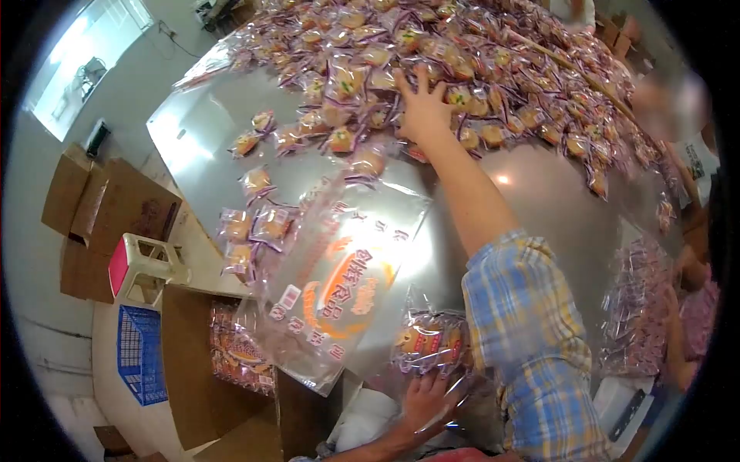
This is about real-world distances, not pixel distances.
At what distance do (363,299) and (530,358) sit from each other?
0.888 feet

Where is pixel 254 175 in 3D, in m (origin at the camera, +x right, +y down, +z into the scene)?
(-0.233, -0.111, 0.451)

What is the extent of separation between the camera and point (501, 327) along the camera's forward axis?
171mm

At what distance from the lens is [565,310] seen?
0.471 feet

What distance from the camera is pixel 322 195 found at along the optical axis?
0.445 metres

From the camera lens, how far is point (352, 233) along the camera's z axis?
411mm

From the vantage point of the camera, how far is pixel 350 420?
1.312 ft

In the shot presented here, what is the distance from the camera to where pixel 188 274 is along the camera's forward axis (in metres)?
1.116

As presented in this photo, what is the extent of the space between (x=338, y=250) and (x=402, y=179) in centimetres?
17.9

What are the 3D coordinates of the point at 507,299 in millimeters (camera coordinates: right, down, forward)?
(124, 62, 174)

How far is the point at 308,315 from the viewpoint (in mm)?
377

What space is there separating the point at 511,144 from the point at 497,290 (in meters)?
0.396

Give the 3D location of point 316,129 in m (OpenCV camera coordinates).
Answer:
(-0.111, -0.224, 0.497)

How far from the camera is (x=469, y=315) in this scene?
0.219 metres

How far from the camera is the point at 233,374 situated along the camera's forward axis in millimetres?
516
